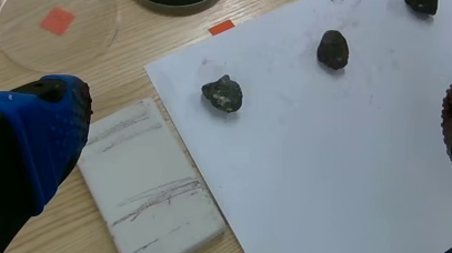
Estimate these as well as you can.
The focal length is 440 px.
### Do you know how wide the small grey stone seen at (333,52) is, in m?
about 0.022 meters

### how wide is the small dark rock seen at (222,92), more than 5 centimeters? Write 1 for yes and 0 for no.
0

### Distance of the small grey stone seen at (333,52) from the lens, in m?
about 0.320 meters

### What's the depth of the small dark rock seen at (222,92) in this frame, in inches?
about 11.7 inches

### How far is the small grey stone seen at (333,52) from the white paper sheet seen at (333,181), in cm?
about 9.4 centimeters

